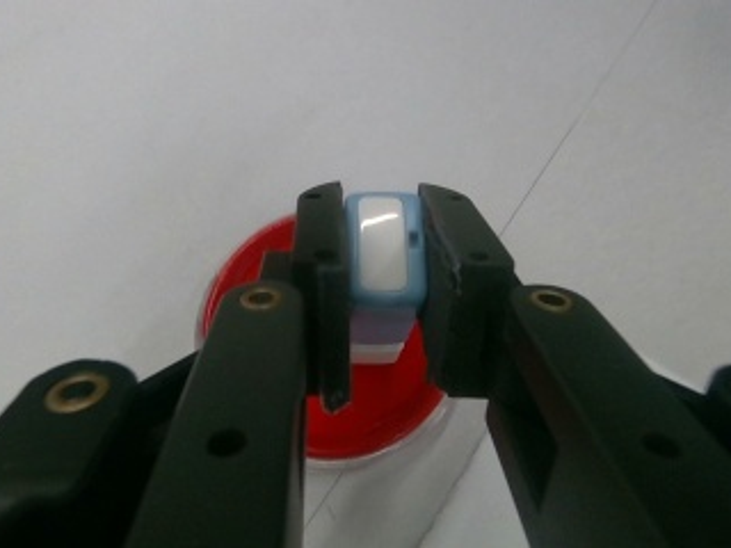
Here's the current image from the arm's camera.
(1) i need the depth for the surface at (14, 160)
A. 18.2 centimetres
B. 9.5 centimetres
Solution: A
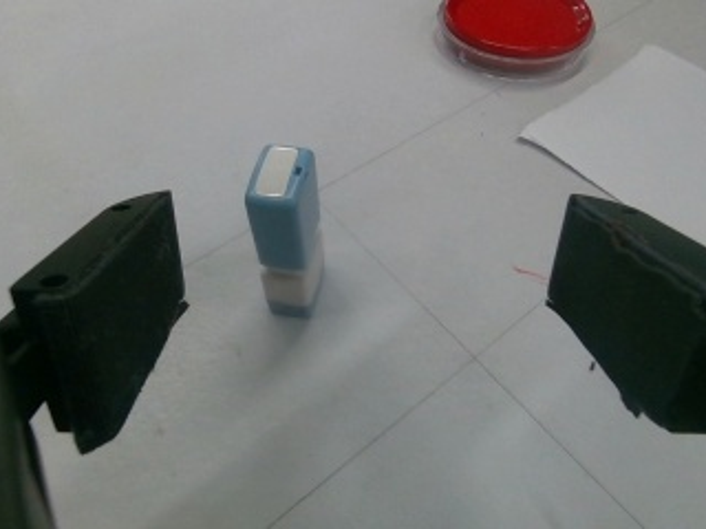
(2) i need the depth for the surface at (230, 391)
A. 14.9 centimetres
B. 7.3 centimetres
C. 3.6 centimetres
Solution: A
